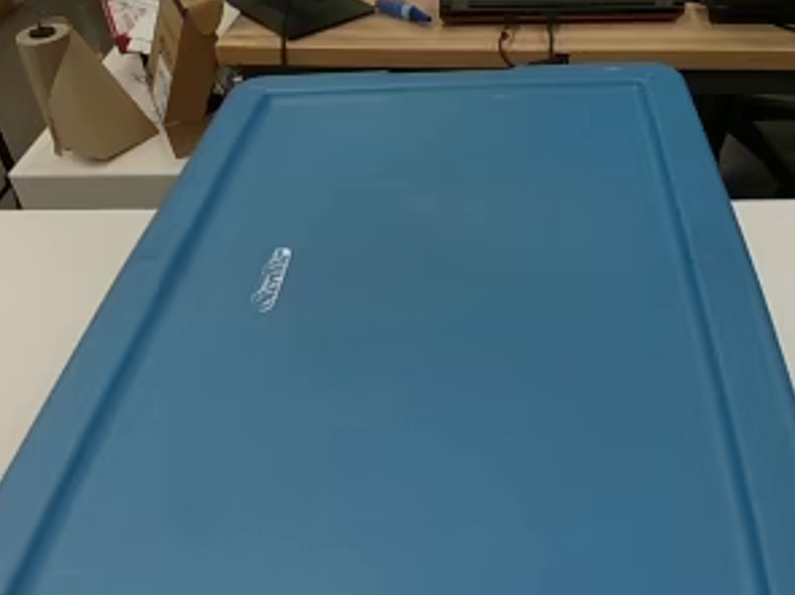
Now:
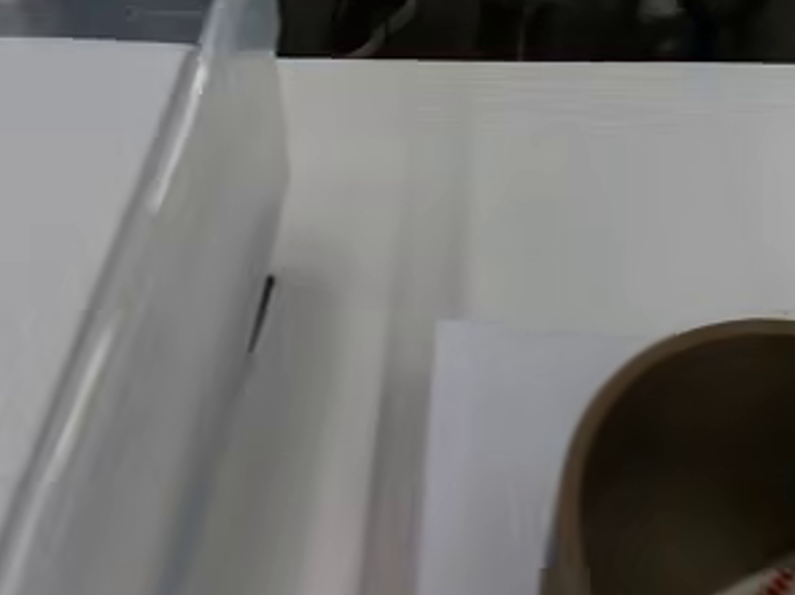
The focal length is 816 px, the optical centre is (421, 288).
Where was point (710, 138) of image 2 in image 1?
out of view
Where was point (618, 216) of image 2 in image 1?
out of view
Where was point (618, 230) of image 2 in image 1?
out of view
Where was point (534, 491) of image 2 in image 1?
out of view
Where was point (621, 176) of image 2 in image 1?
out of view
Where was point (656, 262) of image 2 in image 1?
out of view
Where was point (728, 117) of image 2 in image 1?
out of view
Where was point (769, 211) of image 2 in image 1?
out of view
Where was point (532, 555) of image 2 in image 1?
out of view
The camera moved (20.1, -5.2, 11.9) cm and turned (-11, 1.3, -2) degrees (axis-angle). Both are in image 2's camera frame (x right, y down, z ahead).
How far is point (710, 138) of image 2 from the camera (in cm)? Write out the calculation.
In image 1: out of view, so can't triangulate
Depth: about 50.3 cm
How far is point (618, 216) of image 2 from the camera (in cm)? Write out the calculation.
In image 1: out of view, so can't triangulate
Depth: about 46.6 cm
